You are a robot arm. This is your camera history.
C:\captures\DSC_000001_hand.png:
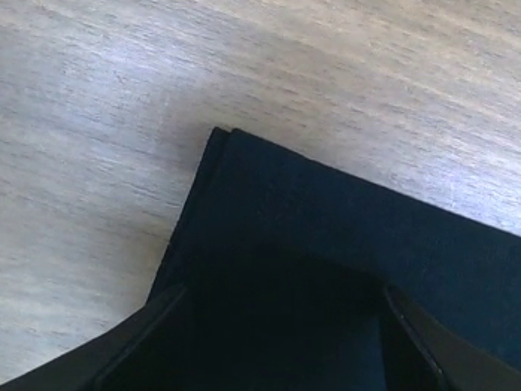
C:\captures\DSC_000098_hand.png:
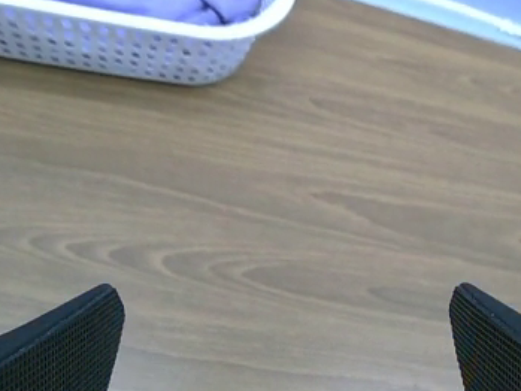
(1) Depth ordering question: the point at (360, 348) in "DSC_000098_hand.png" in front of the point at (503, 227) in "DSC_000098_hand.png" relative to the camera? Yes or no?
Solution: yes
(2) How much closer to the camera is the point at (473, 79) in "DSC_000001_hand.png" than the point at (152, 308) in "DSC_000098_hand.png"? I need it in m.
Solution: 0.236
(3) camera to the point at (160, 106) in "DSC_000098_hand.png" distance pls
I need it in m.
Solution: 0.470
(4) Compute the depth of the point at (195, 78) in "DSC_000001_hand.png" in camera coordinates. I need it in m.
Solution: 0.151
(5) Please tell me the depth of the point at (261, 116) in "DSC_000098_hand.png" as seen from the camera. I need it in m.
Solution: 0.489
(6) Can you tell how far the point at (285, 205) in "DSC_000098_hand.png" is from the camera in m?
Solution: 0.452
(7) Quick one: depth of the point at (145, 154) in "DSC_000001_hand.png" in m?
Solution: 0.153
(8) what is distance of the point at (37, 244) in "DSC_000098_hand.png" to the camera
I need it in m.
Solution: 0.396
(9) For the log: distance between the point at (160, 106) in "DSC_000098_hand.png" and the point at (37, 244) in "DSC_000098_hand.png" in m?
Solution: 0.143
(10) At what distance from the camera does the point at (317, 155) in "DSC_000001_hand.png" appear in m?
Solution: 0.155
